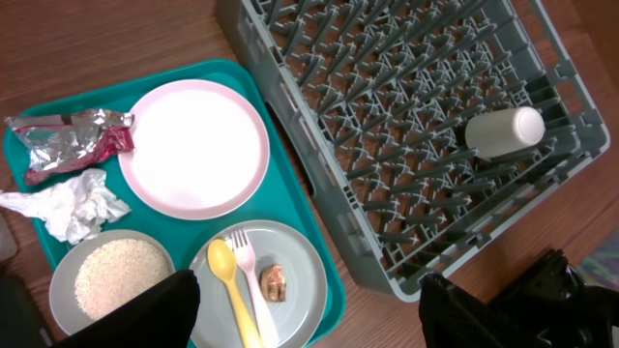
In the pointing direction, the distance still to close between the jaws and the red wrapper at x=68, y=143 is 25.0 centimeters.
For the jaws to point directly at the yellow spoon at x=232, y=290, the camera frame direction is down.
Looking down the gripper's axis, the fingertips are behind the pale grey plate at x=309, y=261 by 27.3 centimeters.
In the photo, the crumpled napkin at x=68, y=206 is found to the left of the gripper.
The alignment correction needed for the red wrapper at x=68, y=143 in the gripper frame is 26.6 centimeters left and 4.7 centimeters down.
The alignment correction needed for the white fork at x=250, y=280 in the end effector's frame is 7.8 centimeters left and 23.1 centimeters down.
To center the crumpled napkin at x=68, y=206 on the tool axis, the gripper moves 27.3 centimeters left and 11.4 centimeters down.
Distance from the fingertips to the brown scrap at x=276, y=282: 33.7 centimeters.
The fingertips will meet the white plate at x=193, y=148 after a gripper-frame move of 15.6 centimeters left, 8.1 centimeters down and 32.2 centimeters forward.
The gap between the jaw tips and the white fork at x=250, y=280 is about 33.9 centimeters.
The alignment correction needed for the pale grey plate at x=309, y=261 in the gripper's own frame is 0.1 centimeters left and 23.2 centimeters down.
